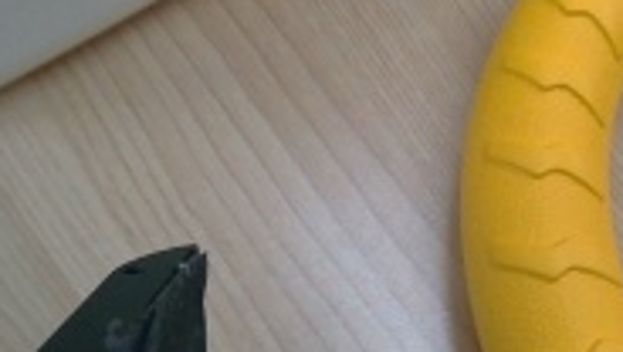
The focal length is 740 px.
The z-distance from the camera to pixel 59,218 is 8.9 in.
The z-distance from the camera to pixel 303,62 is 9.7 in.
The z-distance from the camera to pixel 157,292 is 3.4 in.
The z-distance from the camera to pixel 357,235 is 8.6 in.
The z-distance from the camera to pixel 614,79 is 7.8 in.
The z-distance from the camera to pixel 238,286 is 8.4 in.
